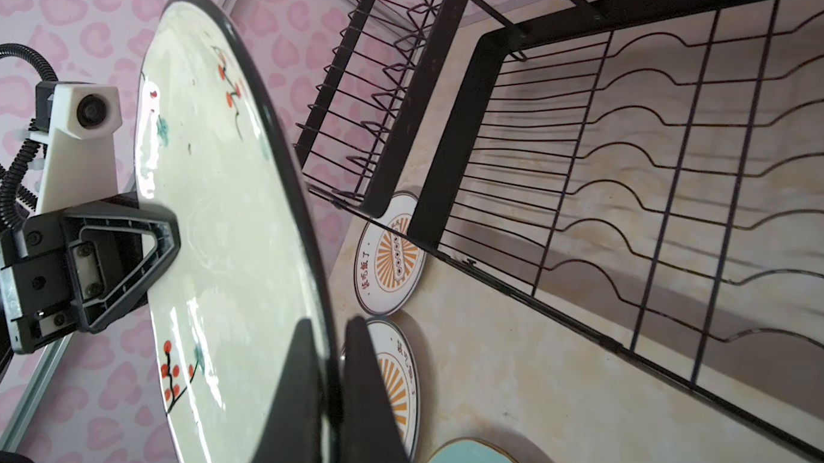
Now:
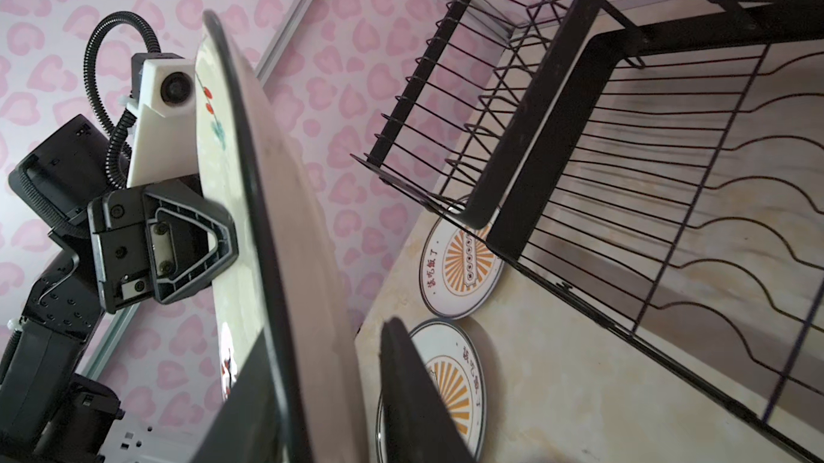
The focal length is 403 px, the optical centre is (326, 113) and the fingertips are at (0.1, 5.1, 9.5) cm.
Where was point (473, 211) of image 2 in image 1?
[371, 200]
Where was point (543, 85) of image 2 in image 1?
[423, 79]
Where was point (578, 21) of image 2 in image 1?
[447, 20]
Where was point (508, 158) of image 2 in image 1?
[398, 148]
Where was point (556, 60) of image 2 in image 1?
[432, 55]
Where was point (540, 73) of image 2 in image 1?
[419, 68]
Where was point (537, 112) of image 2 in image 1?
[418, 104]
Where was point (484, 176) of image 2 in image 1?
[379, 167]
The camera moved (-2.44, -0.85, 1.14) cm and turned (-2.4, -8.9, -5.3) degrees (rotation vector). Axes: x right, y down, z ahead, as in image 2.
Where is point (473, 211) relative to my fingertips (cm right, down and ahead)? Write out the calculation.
In image 1: (371, 200)
Lens distortion: small
Corrected for the turn = (371, 200) rotated by (2.4, 8.9, 5.3) degrees = (428, 191)
Shift in x = 428 - 473 = -45 px
Pixels from centre = 428 - 326 = 102 px
Depth = (focal length * move right - pixels from centre * move ahead) / shift = (403 * (-2.44) - 102 * 1.14) / (-45) = (-983.32 - 116.28) / (-45) = -1099.6 / (-45) = 24.4 cm
Right of the camera ≈ 8.9 cm
Down from the camera ≈ 5.5 cm
From the fingertips = (right, down, depth) - fingertips = (8.9, 5.5, 24.4) - (0.1, 5.1, 9.5) = (8.8, 0.4, 14.9) cm
Between the fingers? no
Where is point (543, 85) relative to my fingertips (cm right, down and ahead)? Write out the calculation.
In image 1: (423, 79)
Lens distortion: small
Corrected for the turn = (423, 79) rotated by (2.4, 8.9, 5.3) degrees = (497, 72)
Shift in x = 497 - 543 = -46 px
Pixels from centre = 497 - 326 = 171 px
Depth = (focal length * move right - pixels from centre * move ahead) / shift = (403 * (-2.44) - 171 * 1.14) / (-46) = (-983.32 - 194.94) / (-46) = -1178.26 / (-46) = 25.6 cm
Right of the camera ≈ 13.8 cm
Down from the camera ≈ -1.6 cm
From the fingertips = (right, down, depth) - fingertips = (13.8, -1.6, 25.6) - (0.1, 5.1, 9.5) = (13.7, -6.7, 16.1) cm
Between the fingers? no
